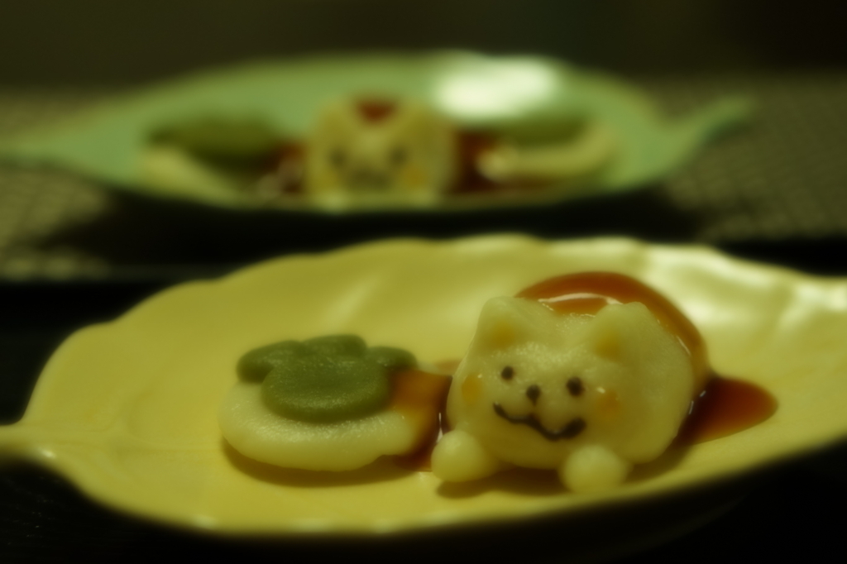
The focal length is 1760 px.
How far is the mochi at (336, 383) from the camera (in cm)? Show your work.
Edge pixels: (241, 380), (416, 360)
True size ≈ 4.5 cm
Size in the image = sqrt((416 - 241)^2 + (380 - 360)^2) = 176 px
Distance = focal length * true size / size in the image = 1760 * 4.5 / 176 = 45.0 cm
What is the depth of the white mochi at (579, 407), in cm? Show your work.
Edge pixels: (448, 394), (695, 394)
True size ≈ 6.3 cm
Size in the image = 695 - 448 = 247 px
Distance = focal length * true size / size in the image = 1760 * 6.3 / 247 = 44.9 cm
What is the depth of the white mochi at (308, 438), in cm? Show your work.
Edge pixels: (218, 415), (415, 448)
True size ≈ 5.0 cm
Size in the image = sqrt((415 - 218)^2 + (448 - 415)^2) = 200 px
Distance = focal length * true size / size in the image = 1760 * 5.0 / 200 = 44.0 cm
